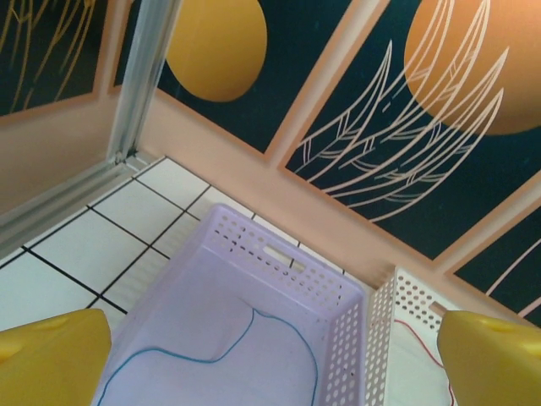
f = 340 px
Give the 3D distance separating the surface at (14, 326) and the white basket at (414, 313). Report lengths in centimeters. Approx. 58.2 centimetres
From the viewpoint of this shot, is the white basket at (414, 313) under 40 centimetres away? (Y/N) N
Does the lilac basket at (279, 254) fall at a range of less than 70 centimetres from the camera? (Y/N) Y
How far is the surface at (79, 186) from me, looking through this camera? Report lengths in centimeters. Approx. 50.4 centimetres
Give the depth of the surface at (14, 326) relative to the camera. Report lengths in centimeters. Approx. 32.4 centimetres
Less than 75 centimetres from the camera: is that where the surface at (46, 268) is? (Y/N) Y
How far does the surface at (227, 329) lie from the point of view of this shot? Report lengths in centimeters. Approx. 42.7 centimetres
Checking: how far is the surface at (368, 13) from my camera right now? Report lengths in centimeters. Approx. 43.4 centimetres
